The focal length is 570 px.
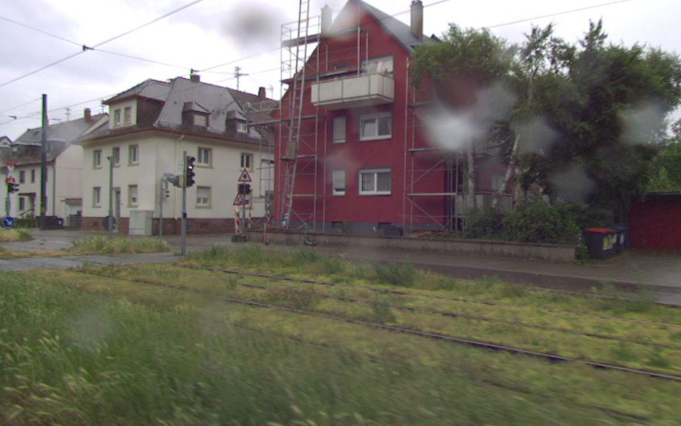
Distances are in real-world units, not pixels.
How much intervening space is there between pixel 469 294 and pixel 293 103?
819 inches

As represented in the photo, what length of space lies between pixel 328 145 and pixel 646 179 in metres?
15.5

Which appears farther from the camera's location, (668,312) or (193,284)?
(193,284)

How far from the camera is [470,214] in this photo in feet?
75.2

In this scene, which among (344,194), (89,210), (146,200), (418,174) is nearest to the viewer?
(418,174)

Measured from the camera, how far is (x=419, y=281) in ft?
40.1

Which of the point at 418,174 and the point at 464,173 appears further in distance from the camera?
the point at 418,174

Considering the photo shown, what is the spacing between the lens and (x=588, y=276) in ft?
53.8

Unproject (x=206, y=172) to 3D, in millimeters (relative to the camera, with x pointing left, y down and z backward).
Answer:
(9518, -2837, -41255)

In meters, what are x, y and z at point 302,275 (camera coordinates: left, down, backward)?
(0.94, 1.52, -14.36)

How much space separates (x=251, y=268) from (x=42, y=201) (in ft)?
166

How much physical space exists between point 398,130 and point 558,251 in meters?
10.8

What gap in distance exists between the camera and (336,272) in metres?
14.3

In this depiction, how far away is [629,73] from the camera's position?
20491 millimetres

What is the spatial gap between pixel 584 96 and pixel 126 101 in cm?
3108

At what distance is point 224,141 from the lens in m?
41.9

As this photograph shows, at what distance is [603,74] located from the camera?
69.3ft

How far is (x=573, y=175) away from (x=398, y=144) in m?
9.19

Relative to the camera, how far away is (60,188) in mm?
56940

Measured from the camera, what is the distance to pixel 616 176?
20.8 meters

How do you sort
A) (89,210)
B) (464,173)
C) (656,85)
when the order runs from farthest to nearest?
(89,210) → (464,173) → (656,85)

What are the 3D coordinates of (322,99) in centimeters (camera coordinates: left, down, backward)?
(87, -547, -2850)

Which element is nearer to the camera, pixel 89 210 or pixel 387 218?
pixel 387 218
